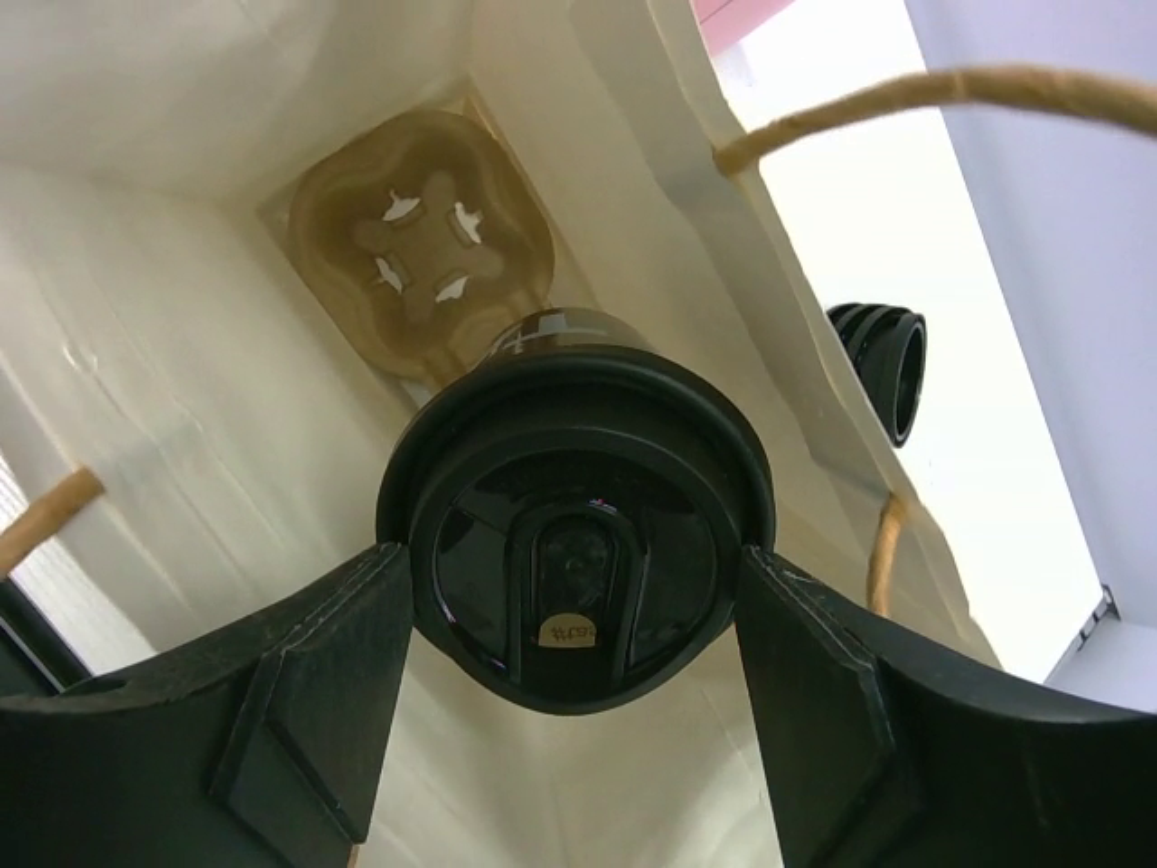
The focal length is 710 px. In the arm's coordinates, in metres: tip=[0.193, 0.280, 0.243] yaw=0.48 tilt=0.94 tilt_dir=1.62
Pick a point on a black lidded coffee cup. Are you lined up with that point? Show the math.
Black lidded coffee cup: pixel (575, 525)
Where the gripper would land, going straight down: (560, 521)
Offset right in the image ~ -0.002 m
Offset up in the image ~ 0.001 m
Image right, in the arm's axes = (cos(yaw), sin(yaw)) = (cos(0.48), sin(0.48)) = (0.887, 0.462)
Image up, in the arm's axes = (-sin(yaw), cos(yaw)) = (-0.462, 0.887)
Move = offset right * image right + offset up * image up = -0.002 * (0.887, 0.462) + 0.001 * (-0.462, 0.887) = (-0.002, 0.000) m
Target = tip + move = (0.193, 0.280) + (-0.002, 0.000) = (0.191, 0.280) m
Length of the move = sqrt((-0.002)**2 + 0.000**2) = 0.002 m
Lined up (within 0.02 m)? 0.002 < 0.02, so yes
